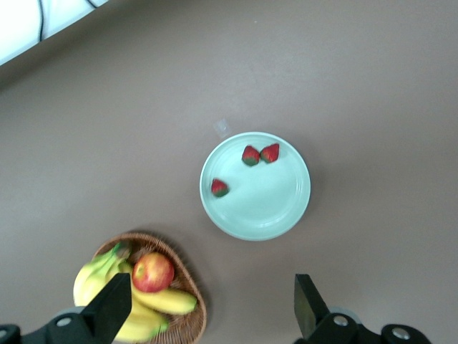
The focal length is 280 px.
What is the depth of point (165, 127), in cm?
51.9
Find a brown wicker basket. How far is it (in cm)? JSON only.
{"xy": [187, 325], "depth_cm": 58.6}
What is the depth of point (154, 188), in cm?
54.5
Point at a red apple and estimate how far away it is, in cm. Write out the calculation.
Position in the image: (152, 272)
Edges: (132, 272), (174, 272)
Size in pixels = 174 − 132 = 42 px
Real size ≈ 7.9 cm
Distance from the camera = focal length × real size ÷ size in pixels = 280 × 7.9 ÷ 42 = 52.7 cm
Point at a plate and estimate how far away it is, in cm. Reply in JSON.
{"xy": [268, 201], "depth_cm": 51.8}
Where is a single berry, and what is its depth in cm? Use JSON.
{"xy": [220, 188], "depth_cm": 50.6}
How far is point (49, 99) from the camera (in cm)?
53.7
